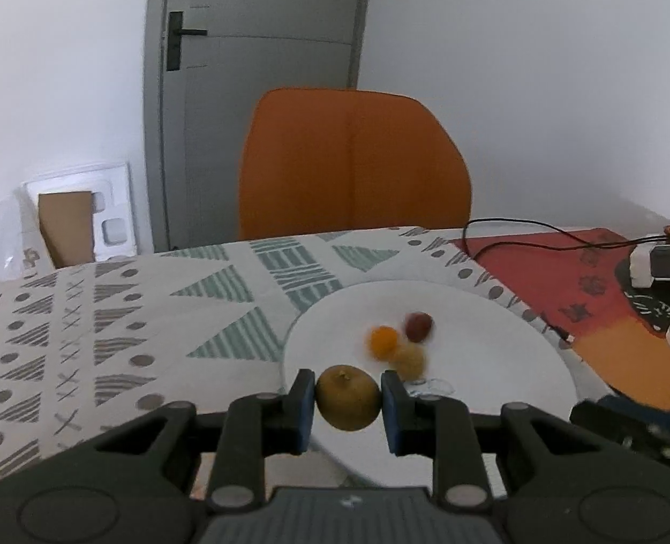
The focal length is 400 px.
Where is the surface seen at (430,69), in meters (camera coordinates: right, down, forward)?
(0.312, -0.678, 1.179)

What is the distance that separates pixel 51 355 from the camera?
0.862ft

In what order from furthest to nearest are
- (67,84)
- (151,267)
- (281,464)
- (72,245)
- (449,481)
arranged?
(72,245)
(67,84)
(151,267)
(281,464)
(449,481)

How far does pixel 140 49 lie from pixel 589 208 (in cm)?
153.6

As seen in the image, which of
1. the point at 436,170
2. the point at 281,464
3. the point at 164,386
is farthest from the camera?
the point at 436,170

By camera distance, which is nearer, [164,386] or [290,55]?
[164,386]

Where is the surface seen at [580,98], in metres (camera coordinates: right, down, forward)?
(0.554, -0.405, 0.722)

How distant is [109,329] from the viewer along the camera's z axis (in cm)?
30.0

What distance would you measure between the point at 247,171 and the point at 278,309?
33.6cm

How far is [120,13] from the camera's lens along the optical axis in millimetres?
1081

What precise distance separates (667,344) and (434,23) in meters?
1.18

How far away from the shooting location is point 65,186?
4.214ft

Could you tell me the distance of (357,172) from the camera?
0.76 meters

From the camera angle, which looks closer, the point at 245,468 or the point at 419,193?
the point at 245,468

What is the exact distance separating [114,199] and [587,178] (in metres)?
1.59

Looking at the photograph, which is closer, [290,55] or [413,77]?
[413,77]

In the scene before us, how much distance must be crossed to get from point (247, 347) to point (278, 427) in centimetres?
21.4

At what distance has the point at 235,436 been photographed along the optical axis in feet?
0.26

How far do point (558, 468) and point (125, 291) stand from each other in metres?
0.38

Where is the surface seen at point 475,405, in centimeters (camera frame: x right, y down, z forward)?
(10.2, 9.7, 26.6)

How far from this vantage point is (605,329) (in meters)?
0.38

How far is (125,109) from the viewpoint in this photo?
1.28 metres

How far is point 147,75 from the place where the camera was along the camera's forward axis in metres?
1.24
